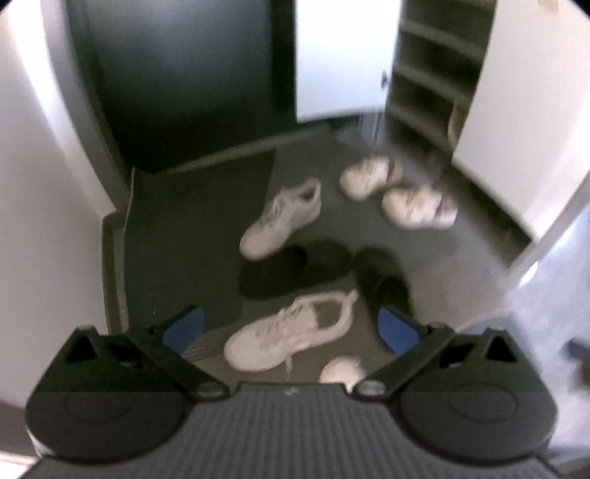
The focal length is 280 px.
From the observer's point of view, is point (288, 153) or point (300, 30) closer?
point (300, 30)

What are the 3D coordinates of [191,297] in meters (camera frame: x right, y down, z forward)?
(-0.257, 0.138, 0.623)

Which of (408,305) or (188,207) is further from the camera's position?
(188,207)

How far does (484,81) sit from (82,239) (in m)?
1.145

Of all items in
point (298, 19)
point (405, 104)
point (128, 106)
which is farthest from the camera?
point (405, 104)

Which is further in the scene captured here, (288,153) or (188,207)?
(288,153)

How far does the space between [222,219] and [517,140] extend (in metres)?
0.876

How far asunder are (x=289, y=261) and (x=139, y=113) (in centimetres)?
71.5

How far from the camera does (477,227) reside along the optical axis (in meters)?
0.792

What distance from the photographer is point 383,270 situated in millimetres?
607

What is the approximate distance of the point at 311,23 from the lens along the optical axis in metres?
0.605

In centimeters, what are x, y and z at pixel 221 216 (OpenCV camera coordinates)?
(-22.4, -7.3, 78.9)

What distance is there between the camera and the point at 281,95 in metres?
0.956

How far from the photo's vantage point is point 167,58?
2.174 feet

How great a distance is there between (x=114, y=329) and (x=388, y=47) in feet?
3.924

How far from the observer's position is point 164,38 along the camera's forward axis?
0.606 metres

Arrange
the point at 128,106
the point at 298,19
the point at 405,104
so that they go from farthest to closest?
the point at 405,104 → the point at 128,106 → the point at 298,19

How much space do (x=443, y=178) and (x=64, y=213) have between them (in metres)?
1.221

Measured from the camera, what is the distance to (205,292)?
63.5 cm

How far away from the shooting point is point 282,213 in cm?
68.5

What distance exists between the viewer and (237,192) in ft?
2.805

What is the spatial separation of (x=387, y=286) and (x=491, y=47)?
2.325 ft

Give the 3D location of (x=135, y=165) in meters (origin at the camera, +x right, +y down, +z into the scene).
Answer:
(-0.604, -0.283, 0.866)
